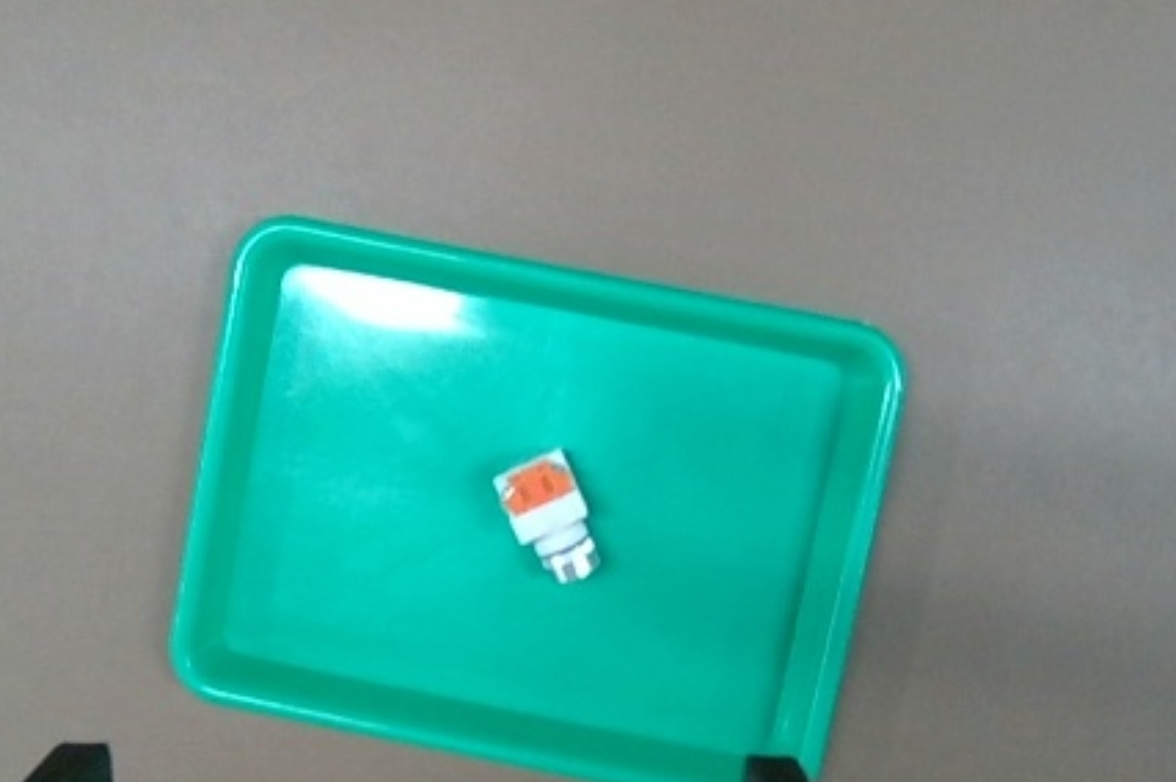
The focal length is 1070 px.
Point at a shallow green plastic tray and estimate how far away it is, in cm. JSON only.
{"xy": [362, 593], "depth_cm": 56.6}
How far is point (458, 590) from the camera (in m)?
0.56
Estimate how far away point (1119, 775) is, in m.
0.56
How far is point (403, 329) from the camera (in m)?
0.55
